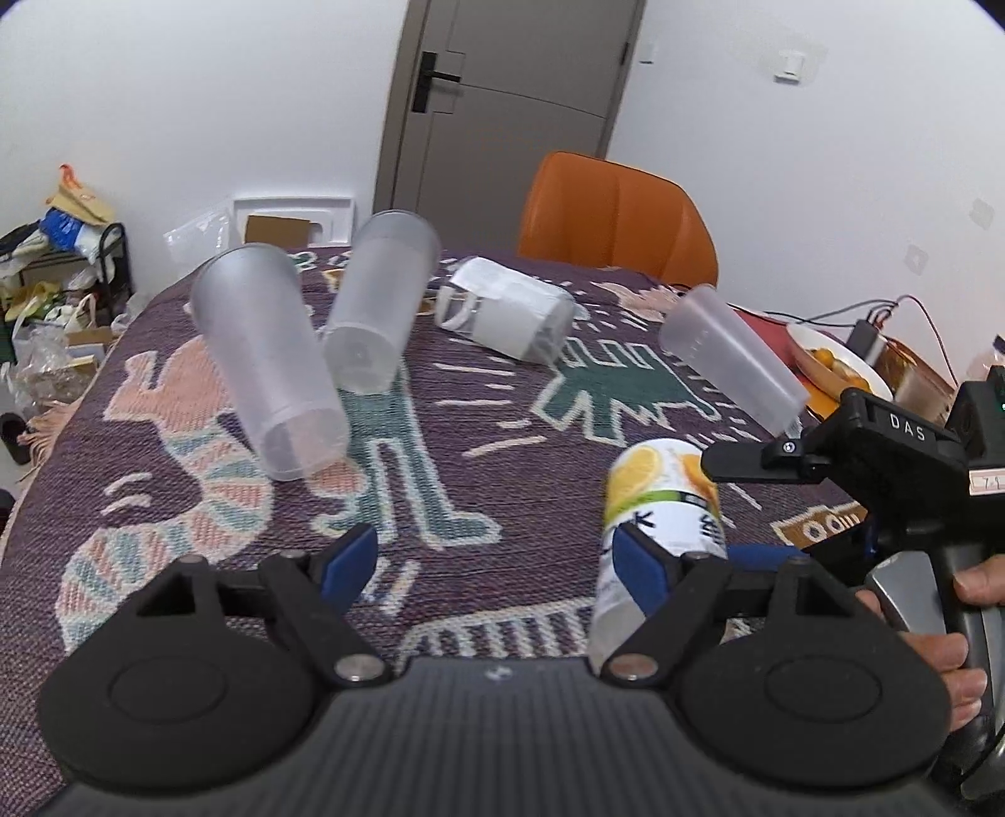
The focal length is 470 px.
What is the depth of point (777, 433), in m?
0.376
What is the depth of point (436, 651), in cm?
18.2
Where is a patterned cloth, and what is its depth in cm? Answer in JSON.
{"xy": [503, 440], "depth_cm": 30.3}
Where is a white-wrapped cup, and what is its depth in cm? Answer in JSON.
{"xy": [509, 308], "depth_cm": 35.5}
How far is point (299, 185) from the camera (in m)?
1.423
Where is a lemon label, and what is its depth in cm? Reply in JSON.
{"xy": [663, 522], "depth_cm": 19.0}
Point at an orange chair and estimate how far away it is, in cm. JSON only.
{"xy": [619, 220], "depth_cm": 88.8}
